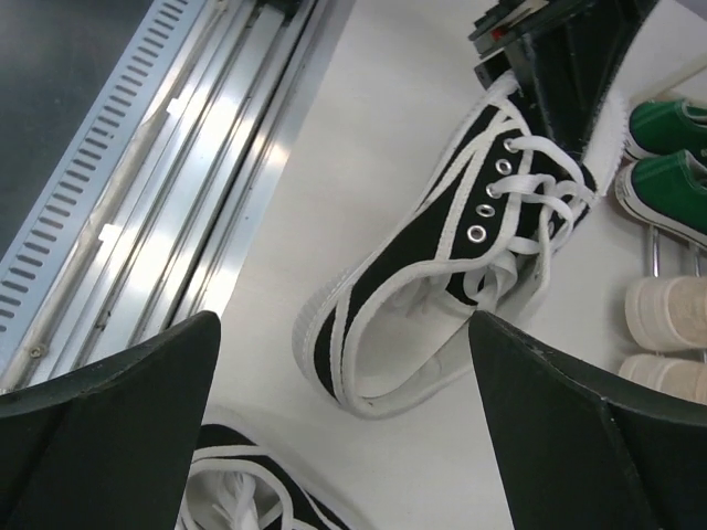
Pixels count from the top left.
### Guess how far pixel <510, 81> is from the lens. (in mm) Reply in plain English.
Somewhere near 239 millimetres.

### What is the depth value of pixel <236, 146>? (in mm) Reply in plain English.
400 millimetres, roughly.

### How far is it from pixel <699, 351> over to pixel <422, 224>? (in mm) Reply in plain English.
Approximately 415 millimetres.

